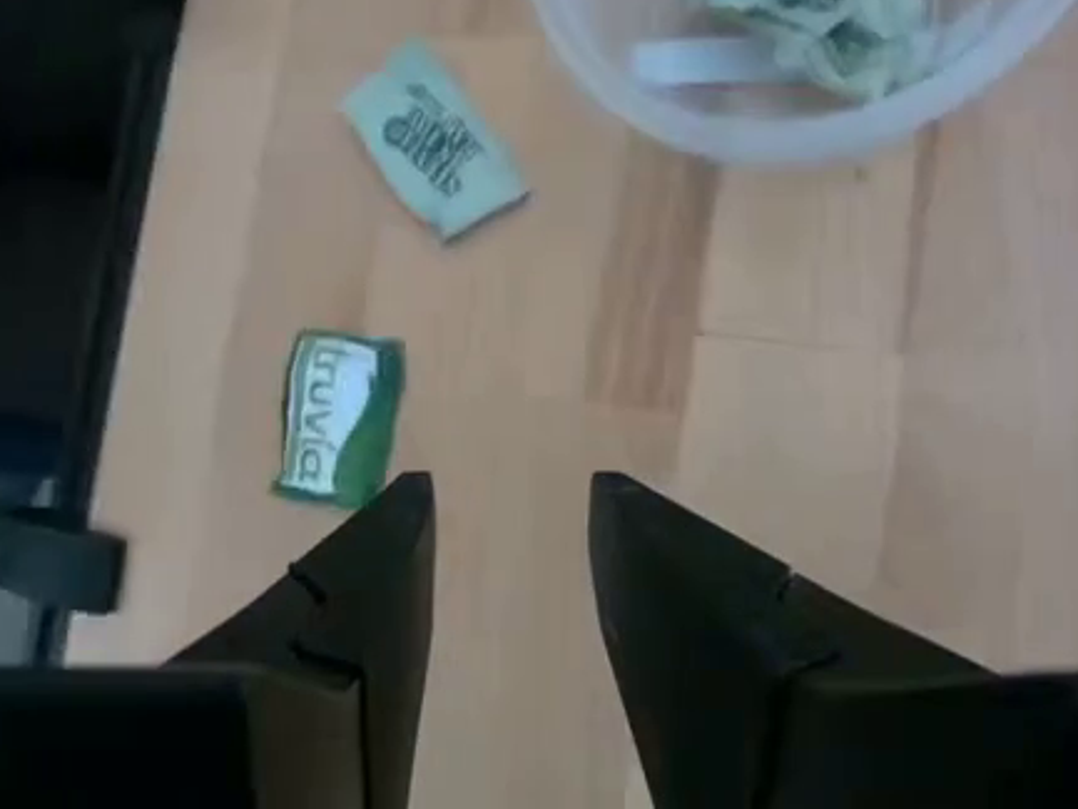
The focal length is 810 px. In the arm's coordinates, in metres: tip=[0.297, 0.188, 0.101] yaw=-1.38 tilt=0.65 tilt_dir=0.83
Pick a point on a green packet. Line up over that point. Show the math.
Green packet: at (344, 369)
Spot straight below the gripper: (642, 496)
Gap right in the picture: about -0.082 m
Gap up in the picture: about 0.035 m
Picture right, in the arm's axes = (cos(yaw), sin(yaw)) = (cos(-1.38), sin(-1.38)) = (0.190, -0.982)
Picture up, in the arm's axes = (-sin(yaw), cos(yaw)) = (0.982, 0.190)
Move = gap right * picture right + gap up * picture up = -0.082 * (0.190, -0.982) + 0.035 * (0.982, 0.190) = (0.019, 0.087) m
Target = tip + move = (0.297, 0.188) + (0.019, 0.087) = (0.316, 0.275) m
Distance to move = sqrt(0.019^2 + 0.087^2) = 0.089 m
Lined up before moving (within 0.02 m)? 0.089 >= 0.02, so no
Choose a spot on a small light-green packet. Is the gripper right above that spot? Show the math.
Small light-green packet: at (444, 160)
Spot straight below the gripper: (642, 496)
Gap right in the picture: about -0.051 m
Gap up in the picture: about 0.094 m
Picture right, in the arm's axes = (cos(yaw), sin(yaw)) = (cos(-1.38), sin(-1.38)) = (0.190, -0.982)
Picture up, in the arm's axes = (-sin(yaw), cos(yaw)) = (0.982, 0.190)
Move = gap right * picture right + gap up * picture up = -0.051 * (0.190, -0.982) + 0.094 * (0.982, 0.190) = (0.083, 0.068) m
Target = tip + move = (0.297, 0.188) + (0.083, 0.068) = (0.380, 0.256) m
Distance to move = sqrt(0.083^2 + 0.068^2) = 0.107 m
Lined up (within 0.02 m)? 0.107 >= 0.02, so no
